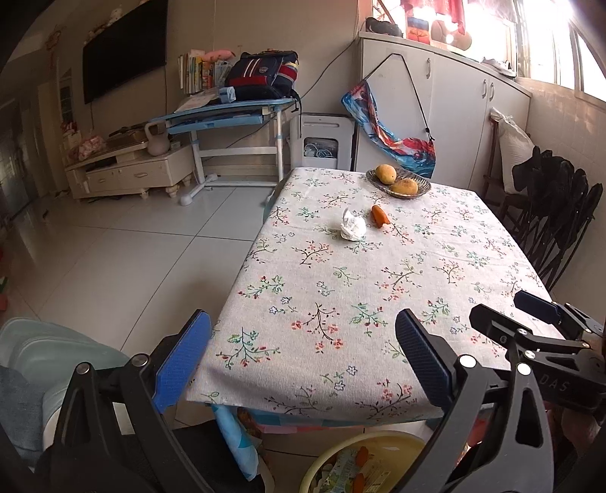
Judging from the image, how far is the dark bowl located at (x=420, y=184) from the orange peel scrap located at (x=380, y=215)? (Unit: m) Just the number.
0.213
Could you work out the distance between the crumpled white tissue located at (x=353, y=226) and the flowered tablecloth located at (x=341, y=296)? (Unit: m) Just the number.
0.119
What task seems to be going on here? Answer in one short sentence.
The gripper seems to be clearing scraps off the table into a bin.
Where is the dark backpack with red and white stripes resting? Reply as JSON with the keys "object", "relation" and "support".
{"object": "backpack", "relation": "on", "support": "blue desk"}
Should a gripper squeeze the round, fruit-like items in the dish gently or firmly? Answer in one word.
Gently
